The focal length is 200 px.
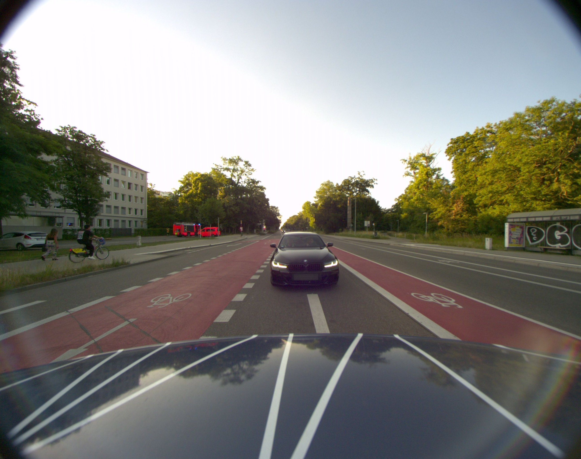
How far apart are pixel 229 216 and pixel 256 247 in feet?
121

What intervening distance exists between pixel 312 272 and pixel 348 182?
6690cm

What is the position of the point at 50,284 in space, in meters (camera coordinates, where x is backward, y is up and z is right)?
(-6.47, -1.66, -7.67)

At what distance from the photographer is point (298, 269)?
4886 mm

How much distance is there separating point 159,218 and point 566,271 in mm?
62753

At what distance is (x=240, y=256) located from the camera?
13.1 metres

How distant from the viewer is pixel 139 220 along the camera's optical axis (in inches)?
2145

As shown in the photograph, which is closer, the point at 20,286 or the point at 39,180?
the point at 20,286

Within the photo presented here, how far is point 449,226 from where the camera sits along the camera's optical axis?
98.2ft

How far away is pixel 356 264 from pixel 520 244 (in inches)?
623

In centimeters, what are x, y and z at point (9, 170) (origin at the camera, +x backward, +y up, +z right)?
(-1329, 398, -1835)

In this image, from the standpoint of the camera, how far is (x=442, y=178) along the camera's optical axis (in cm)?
5135

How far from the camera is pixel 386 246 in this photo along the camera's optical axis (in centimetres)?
2135

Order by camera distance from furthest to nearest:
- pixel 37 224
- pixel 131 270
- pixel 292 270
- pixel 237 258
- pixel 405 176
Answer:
1. pixel 405 176
2. pixel 37 224
3. pixel 237 258
4. pixel 131 270
5. pixel 292 270

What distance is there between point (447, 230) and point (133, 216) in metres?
68.4

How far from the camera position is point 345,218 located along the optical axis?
66610mm

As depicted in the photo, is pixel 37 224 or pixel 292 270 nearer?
pixel 292 270

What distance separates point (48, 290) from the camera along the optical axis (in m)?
6.29

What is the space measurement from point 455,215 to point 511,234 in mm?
15992

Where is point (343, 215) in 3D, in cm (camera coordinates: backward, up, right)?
(-6649, 517, 1672)

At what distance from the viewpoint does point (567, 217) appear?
12.4 meters

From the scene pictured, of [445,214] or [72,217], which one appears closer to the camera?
[445,214]

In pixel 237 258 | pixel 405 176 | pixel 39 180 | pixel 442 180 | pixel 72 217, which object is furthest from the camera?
pixel 405 176
